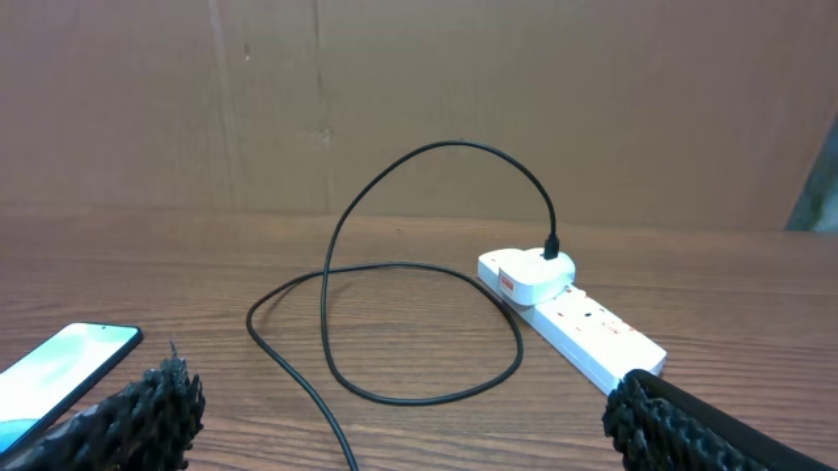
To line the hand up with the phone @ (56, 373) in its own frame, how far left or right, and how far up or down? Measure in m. 0.286 m to the left; 0.169 m down
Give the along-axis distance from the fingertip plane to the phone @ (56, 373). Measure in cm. 18.4 cm
